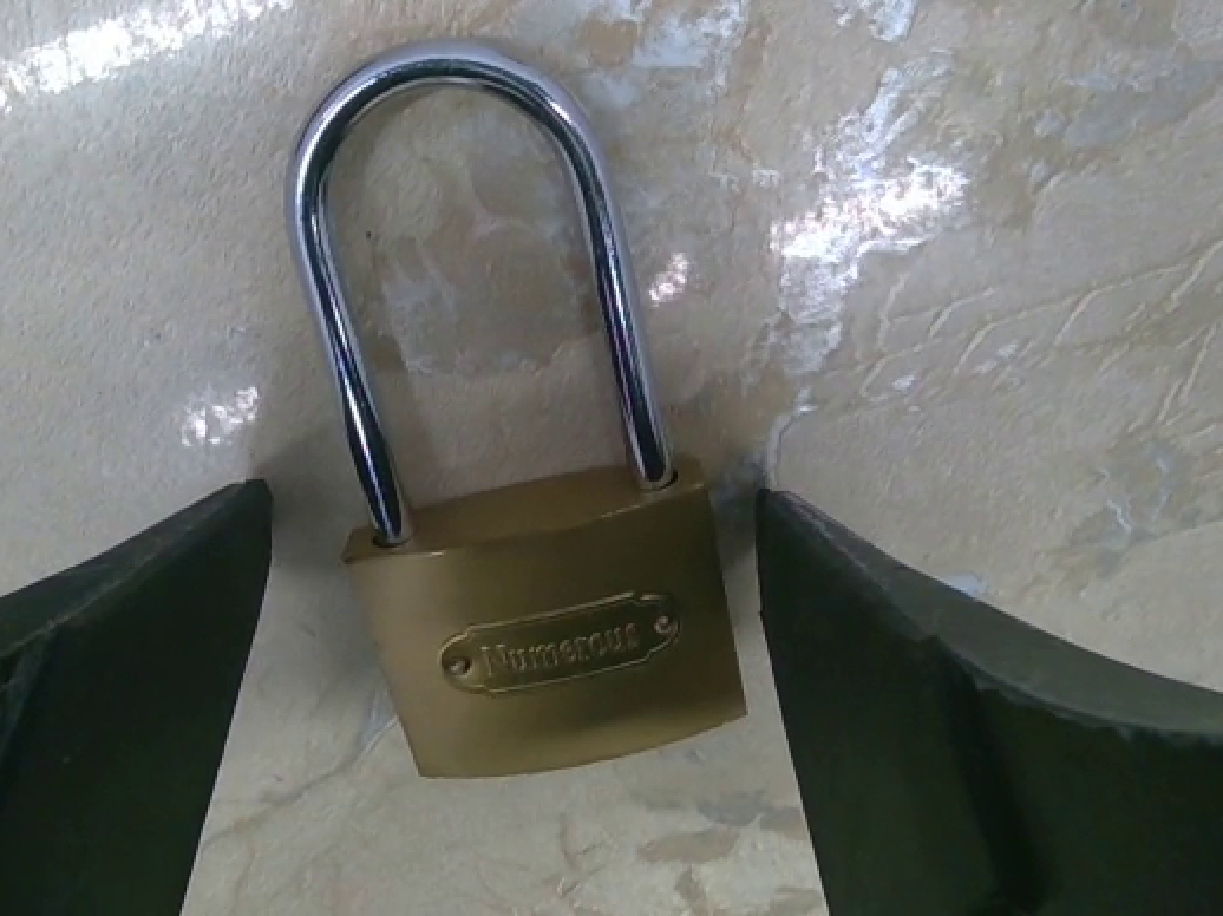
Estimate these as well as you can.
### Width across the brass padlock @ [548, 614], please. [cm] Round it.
5

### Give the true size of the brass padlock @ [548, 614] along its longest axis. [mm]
113

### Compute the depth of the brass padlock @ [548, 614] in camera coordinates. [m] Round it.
0.14

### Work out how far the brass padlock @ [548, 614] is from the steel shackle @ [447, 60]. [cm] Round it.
8

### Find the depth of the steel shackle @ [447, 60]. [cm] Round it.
12

